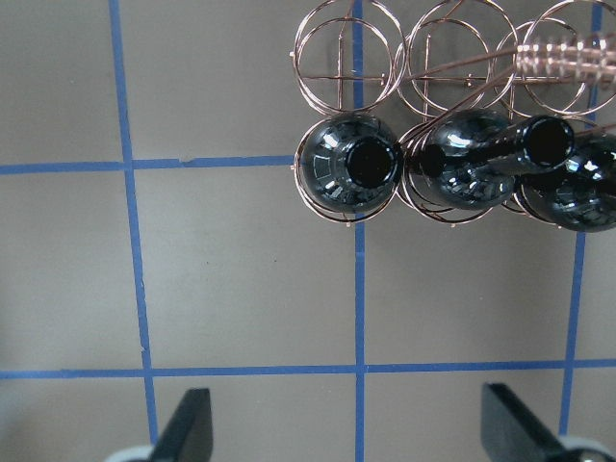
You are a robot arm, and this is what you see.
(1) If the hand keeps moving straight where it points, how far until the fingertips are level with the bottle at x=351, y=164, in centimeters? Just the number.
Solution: 6.4
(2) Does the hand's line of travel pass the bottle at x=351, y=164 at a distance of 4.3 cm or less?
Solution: No.
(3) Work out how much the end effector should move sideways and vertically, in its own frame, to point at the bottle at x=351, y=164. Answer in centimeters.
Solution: right: 0.8 / up: 8.6
